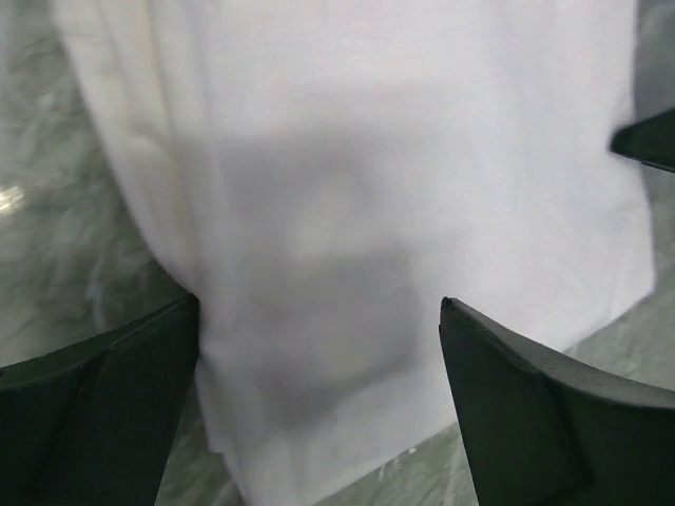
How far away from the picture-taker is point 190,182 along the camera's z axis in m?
0.141

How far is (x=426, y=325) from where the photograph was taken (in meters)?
0.184

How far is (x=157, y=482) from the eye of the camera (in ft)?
0.374

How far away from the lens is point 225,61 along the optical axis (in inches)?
5.67

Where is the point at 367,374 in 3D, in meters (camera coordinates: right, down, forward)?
(0.013, 0.049, 0.171)

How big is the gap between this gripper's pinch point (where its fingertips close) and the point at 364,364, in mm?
38

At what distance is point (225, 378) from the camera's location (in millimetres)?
147

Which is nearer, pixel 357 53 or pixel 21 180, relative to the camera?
pixel 21 180

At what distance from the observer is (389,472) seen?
0.689 ft

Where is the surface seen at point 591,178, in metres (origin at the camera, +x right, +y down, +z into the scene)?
(0.147, -0.044, 0.235)

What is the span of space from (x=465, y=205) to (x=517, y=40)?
8.6 cm

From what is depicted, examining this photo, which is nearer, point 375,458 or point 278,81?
point 278,81

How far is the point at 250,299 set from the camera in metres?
0.148

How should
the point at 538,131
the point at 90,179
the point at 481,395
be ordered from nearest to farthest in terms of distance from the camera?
the point at 481,395 → the point at 90,179 → the point at 538,131

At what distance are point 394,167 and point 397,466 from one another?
0.498 ft

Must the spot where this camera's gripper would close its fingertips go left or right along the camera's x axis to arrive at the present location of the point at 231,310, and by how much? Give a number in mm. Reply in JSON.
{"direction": "left", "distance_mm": 31}

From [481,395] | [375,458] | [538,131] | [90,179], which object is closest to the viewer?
[481,395]

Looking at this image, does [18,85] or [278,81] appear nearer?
[18,85]

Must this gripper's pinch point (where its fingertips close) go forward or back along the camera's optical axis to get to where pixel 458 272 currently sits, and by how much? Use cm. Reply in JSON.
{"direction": "forward", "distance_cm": 4.1}

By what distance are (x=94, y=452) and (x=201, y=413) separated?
0.249 feet

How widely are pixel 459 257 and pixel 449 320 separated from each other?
6.1cm

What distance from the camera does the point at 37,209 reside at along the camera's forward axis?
125 mm

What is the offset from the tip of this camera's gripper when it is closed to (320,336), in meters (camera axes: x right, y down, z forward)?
(0.000, 0.014, 0.010)

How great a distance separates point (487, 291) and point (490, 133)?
75 mm

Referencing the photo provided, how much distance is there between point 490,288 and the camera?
7.95 inches

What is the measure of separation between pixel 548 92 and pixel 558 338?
135 millimetres

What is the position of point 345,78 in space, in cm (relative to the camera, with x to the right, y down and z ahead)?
(0.4, -6.7, 15.6)
